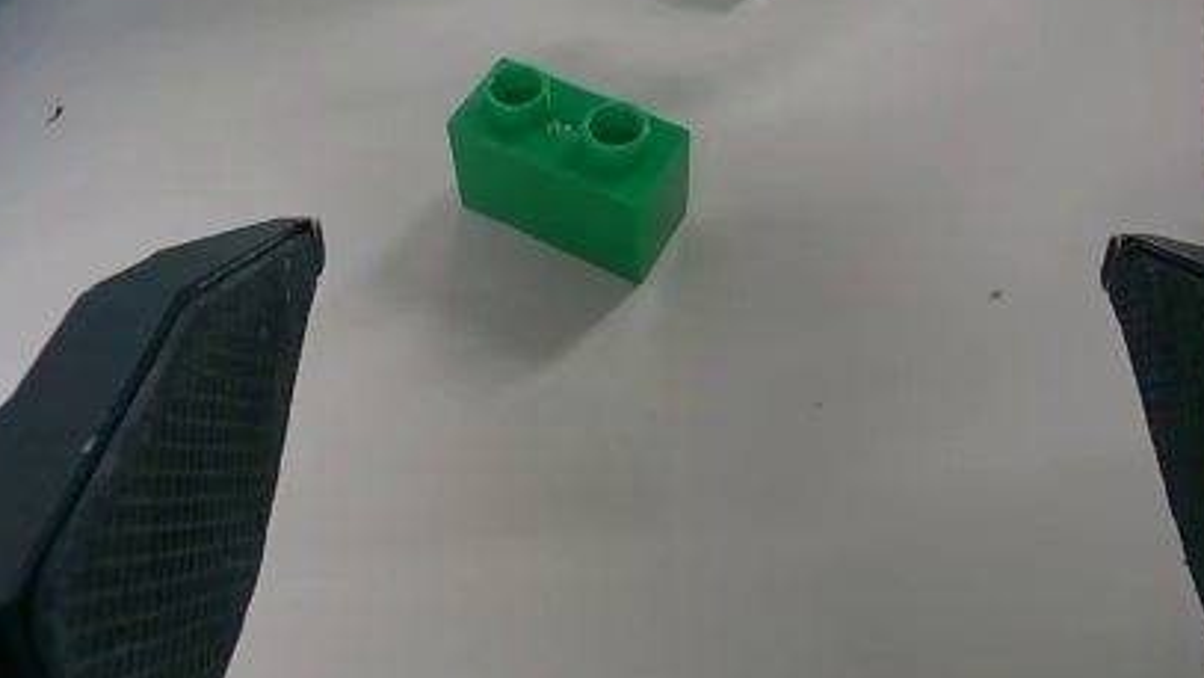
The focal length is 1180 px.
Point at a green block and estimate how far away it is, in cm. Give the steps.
Pixel: (584, 173)
Opposite edges: (452, 116), (683, 215)
Size in the image = sqrt((683 - 452)**2 + (215 - 116)**2) = 251 px
True size ~ 3.7 cm
Depth = focal length * true size / size in the image = 1180 * 3.7 / 251 = 17.4 cm
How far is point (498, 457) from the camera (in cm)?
16.1
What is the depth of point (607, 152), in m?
0.161
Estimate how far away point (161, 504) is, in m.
0.068
